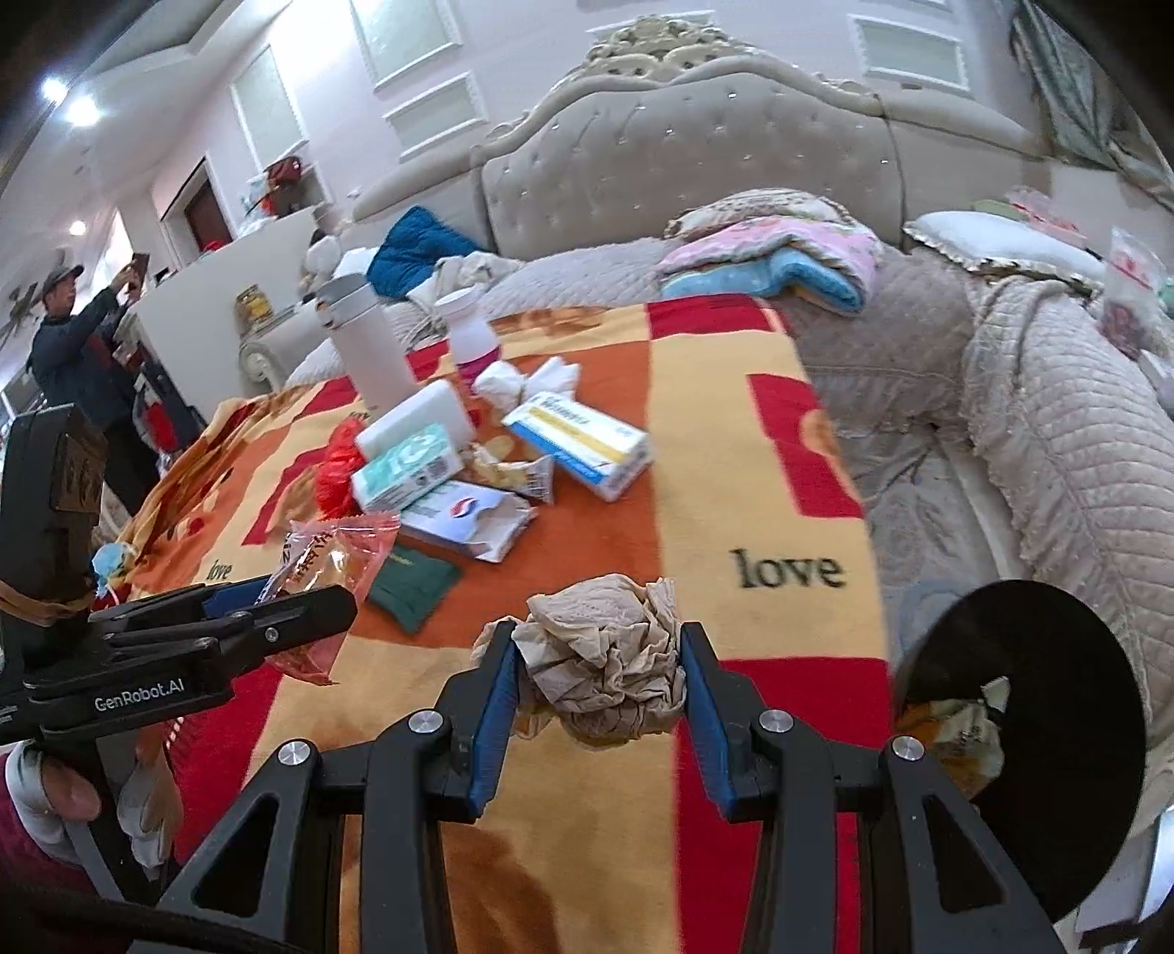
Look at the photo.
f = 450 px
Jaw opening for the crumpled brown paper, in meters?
about 0.038 meters

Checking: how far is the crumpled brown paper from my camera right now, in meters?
about 0.103 meters

